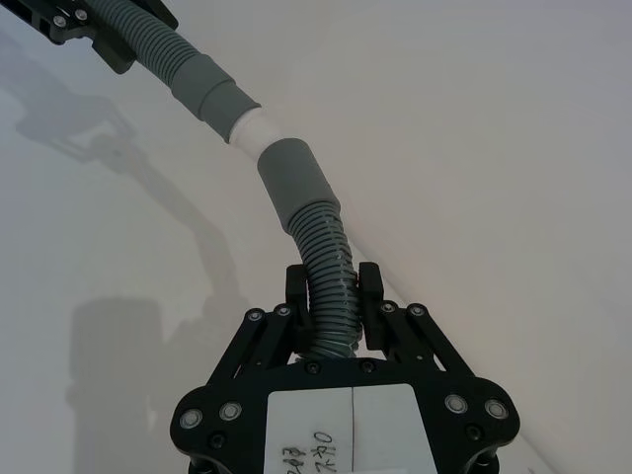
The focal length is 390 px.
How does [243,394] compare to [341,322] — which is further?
[341,322]

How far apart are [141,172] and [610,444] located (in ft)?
1.644

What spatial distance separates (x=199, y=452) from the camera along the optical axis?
0.318 ft

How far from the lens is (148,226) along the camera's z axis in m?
0.306

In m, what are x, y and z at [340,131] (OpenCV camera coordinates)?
(0.024, -0.116, 0.428)

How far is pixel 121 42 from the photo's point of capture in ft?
0.576

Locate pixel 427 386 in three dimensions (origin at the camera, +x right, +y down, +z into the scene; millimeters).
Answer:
(32, 44, 112)

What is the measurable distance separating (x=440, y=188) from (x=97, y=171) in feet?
1.035

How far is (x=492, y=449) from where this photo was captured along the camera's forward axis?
10.0 centimetres

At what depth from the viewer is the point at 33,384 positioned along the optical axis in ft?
0.683

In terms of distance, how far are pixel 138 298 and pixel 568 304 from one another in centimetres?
36.5

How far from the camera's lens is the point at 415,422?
0.339ft

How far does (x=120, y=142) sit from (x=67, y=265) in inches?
5.37

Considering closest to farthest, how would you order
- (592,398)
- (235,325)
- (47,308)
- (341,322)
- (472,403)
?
(472,403) < (341,322) < (47,308) < (235,325) < (592,398)

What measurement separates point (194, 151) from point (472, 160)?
27.2cm

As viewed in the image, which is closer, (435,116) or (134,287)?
(134,287)

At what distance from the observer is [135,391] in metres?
0.231

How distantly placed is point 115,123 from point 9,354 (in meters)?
0.223

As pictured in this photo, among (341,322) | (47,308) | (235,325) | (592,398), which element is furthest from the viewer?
(592,398)

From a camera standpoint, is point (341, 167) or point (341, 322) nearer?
point (341, 322)

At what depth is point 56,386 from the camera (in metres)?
0.213

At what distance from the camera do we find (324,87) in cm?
42.9

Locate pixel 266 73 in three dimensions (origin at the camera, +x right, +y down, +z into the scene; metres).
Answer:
(-0.060, -0.187, 0.443)
